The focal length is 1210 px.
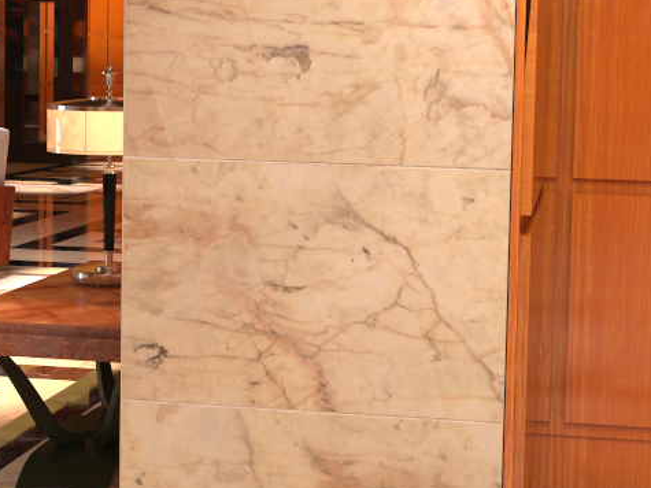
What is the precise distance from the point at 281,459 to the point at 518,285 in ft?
2.34

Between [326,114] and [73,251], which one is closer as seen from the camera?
[326,114]

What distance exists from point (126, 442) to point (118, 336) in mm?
812

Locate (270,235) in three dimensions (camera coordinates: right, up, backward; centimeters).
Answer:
(-13, 2, -294)

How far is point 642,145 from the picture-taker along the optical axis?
3803 millimetres

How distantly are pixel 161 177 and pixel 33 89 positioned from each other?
14.9 m

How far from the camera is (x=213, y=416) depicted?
303 centimetres

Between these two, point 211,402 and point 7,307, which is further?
point 7,307

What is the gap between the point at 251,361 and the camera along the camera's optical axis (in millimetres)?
2988

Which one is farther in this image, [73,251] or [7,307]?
[73,251]

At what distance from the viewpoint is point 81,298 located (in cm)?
434

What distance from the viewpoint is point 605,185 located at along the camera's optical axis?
3.86 meters

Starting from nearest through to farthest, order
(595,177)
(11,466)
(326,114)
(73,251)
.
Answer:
1. (326,114)
2. (595,177)
3. (11,466)
4. (73,251)

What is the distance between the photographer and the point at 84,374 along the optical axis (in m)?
5.71

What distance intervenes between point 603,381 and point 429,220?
137 cm

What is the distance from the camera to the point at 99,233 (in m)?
10.3

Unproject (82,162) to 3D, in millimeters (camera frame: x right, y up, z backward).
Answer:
(-3391, 1158, -17321)

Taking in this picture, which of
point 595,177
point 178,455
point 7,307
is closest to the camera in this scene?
point 178,455

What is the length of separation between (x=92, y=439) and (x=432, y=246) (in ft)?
6.63

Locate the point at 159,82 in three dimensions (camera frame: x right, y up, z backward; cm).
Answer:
(-40, 39, -294)

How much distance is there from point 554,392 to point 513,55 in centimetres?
158

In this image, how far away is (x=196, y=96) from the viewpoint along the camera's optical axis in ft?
9.60

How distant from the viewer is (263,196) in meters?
2.93
